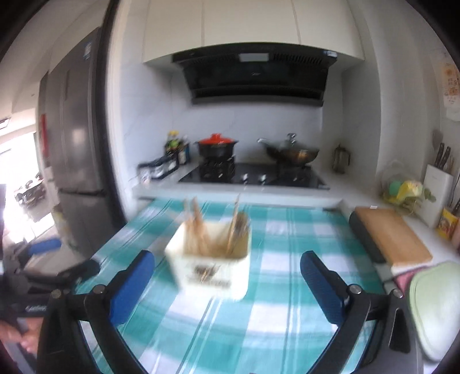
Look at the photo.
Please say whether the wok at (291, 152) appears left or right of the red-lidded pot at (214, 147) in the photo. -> right
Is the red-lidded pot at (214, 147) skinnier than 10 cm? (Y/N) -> N
